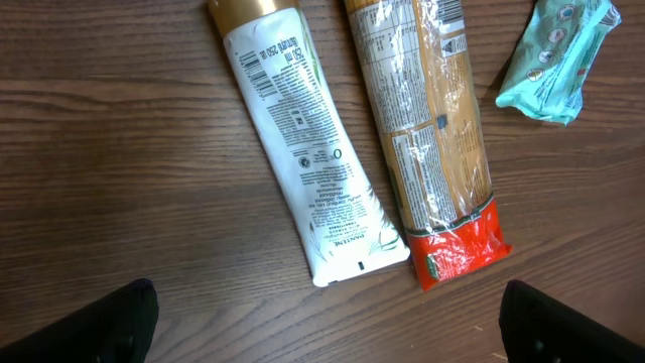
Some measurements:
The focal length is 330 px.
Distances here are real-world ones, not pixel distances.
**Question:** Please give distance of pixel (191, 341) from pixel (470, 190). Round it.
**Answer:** The distance is about 24 centimeters.

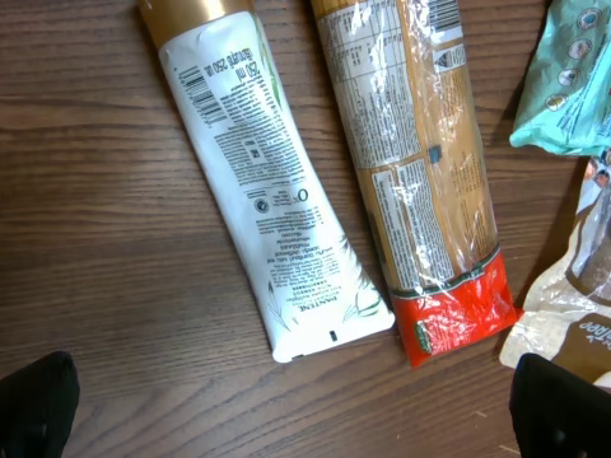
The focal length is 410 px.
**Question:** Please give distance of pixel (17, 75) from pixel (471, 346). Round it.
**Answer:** The distance is about 34 centimeters.

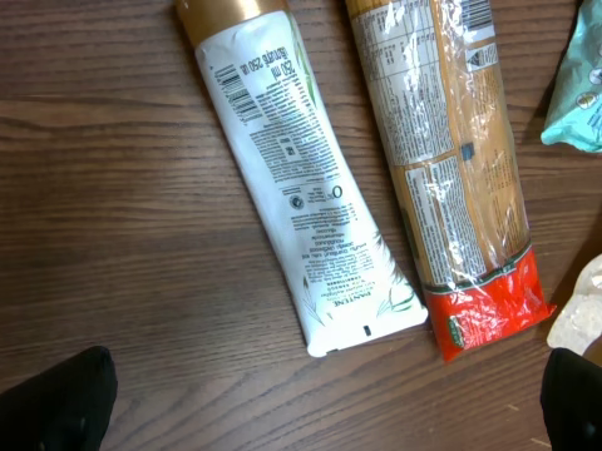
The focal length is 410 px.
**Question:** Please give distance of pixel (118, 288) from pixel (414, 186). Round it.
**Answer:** The distance is about 17 centimeters.

